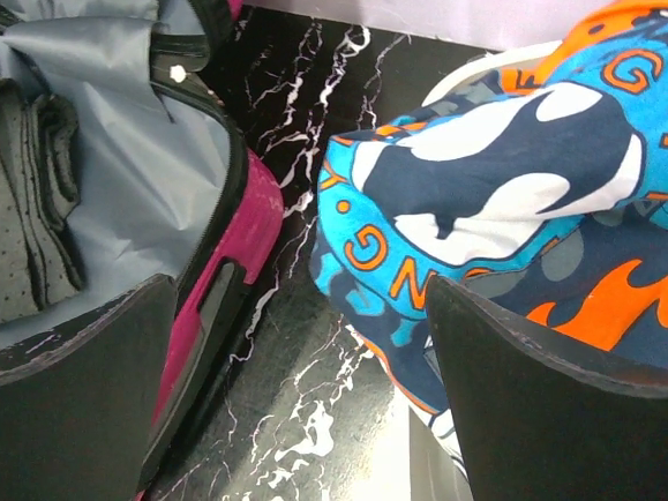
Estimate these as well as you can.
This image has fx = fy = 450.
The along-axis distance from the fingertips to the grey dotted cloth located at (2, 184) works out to 9.8 inches.
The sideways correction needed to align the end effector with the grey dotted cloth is 12.0 inches to the left.
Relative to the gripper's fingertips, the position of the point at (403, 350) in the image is lower.
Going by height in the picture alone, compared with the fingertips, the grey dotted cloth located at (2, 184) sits higher.
